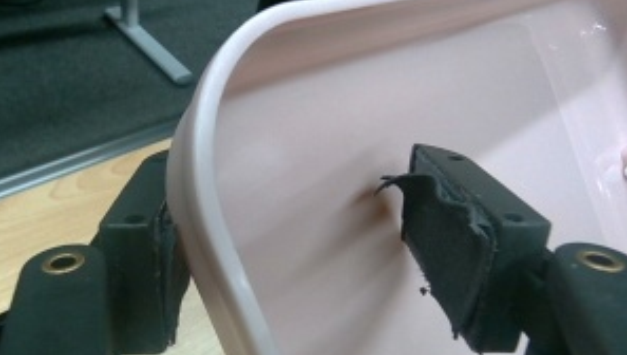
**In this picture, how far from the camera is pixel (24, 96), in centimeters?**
Pixel (24, 96) is at a depth of 131.0 cm.

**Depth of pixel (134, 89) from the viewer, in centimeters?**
Seen from the camera, pixel (134, 89) lies at a depth of 145.2 cm.

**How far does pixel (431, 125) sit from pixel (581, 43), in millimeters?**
The estimated distance from pixel (431, 125) to pixel (581, 43) is 110 mm.

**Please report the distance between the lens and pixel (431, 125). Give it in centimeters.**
The camera is separated from pixel (431, 125) by 16.0 cm.

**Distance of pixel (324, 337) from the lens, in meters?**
The depth of pixel (324, 337) is 0.114 m.

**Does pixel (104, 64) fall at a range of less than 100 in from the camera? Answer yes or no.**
yes

